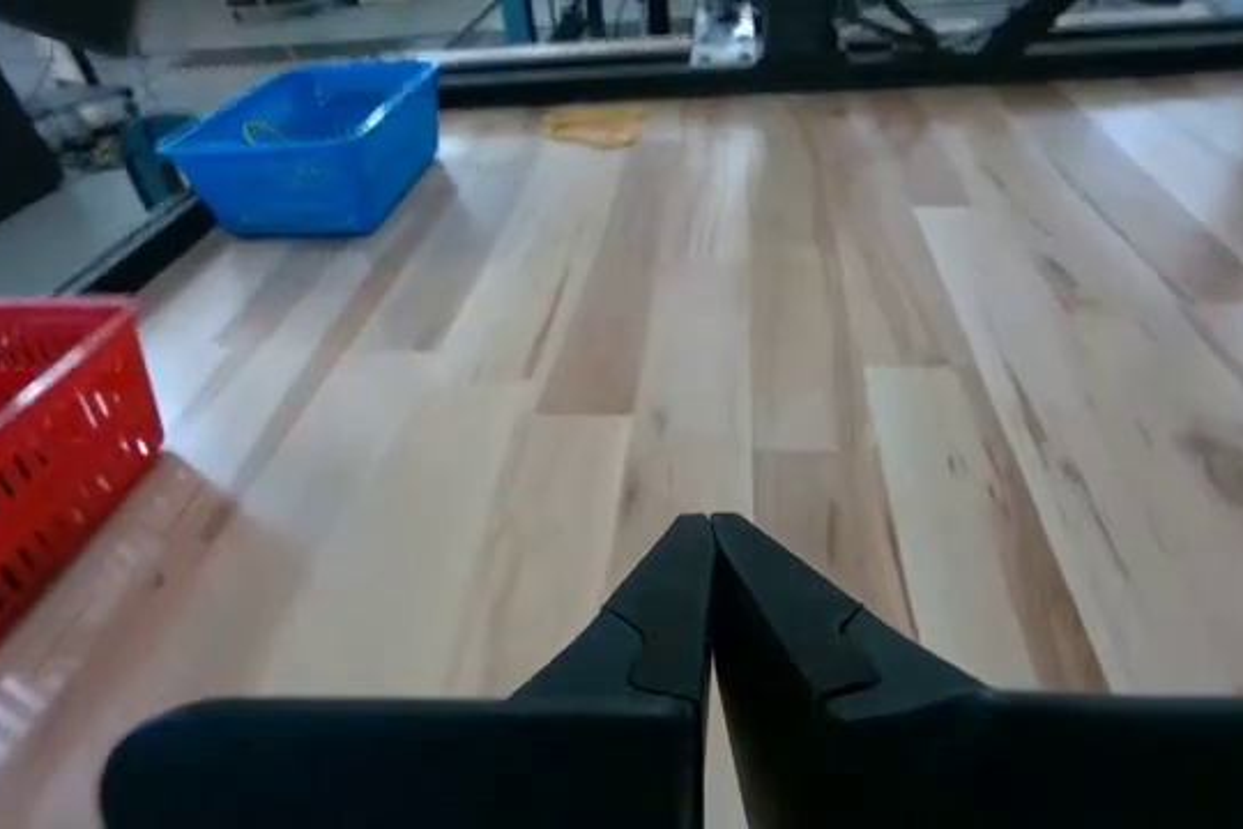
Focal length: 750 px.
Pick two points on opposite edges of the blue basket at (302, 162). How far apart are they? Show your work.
True size ≈ 15.7 cm
Opposite edges: (162, 153), (436, 146)
Size in pixels = √((436 − 162)² + (153 − 146)²) = 274 px
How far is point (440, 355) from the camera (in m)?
0.32
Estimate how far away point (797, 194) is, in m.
0.42
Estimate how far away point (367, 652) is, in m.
0.21
